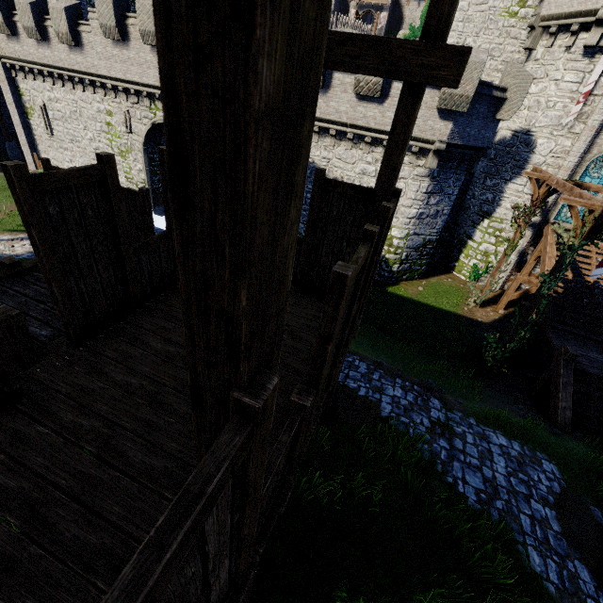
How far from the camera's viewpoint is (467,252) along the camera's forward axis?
21.4m

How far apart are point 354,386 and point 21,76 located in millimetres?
33378

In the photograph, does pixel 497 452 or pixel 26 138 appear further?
pixel 26 138

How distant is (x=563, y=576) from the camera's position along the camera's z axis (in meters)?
5.38

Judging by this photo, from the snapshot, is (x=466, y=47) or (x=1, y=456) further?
(x=466, y=47)

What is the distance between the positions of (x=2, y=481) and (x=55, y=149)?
32678 millimetres

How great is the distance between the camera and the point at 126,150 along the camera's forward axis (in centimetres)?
2272

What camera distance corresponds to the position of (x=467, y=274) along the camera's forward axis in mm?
21703

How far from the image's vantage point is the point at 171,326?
14.8 feet

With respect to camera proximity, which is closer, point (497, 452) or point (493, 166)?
point (497, 452)

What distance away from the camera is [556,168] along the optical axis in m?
17.0

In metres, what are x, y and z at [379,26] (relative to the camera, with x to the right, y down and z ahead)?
(12.54, -44.32, 48.66)

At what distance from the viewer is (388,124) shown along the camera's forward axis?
15242mm

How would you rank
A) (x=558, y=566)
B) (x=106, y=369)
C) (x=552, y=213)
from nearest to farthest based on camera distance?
1. (x=106, y=369)
2. (x=558, y=566)
3. (x=552, y=213)

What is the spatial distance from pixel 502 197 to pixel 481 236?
2.65m

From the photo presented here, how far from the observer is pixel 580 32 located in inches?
578

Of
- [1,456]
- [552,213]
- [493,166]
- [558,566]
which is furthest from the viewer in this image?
[493,166]

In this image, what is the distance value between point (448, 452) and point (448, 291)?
15308 millimetres

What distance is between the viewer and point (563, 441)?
8.71 meters

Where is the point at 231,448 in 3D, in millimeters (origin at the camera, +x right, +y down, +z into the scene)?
(-236, 493, 1014)

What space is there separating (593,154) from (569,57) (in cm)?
499

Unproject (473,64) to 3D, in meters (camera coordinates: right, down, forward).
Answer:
(7.16, -9.87, 12.56)

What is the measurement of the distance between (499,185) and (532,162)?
1935mm
